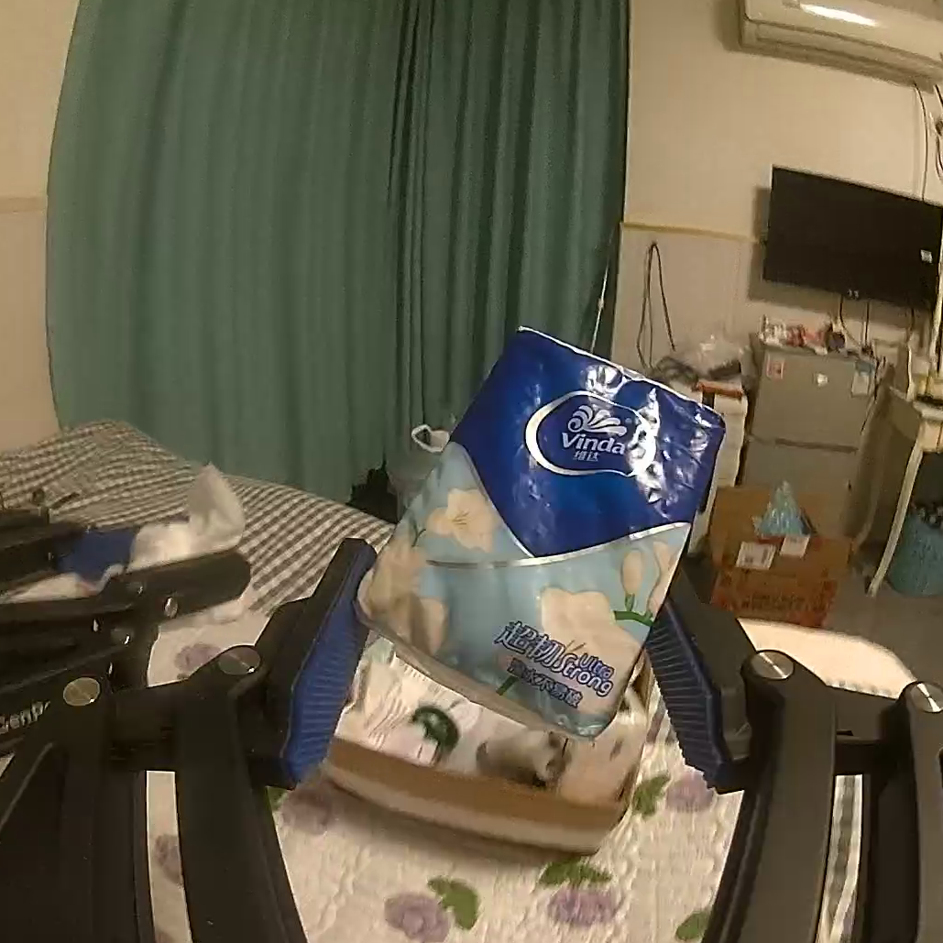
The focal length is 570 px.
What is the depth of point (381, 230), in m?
2.072
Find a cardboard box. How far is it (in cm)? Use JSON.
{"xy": [471, 794], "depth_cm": 28.3}
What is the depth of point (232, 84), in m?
1.180
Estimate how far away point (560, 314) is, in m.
2.158
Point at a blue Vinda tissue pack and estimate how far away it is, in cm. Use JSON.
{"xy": [553, 533], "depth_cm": 8.9}
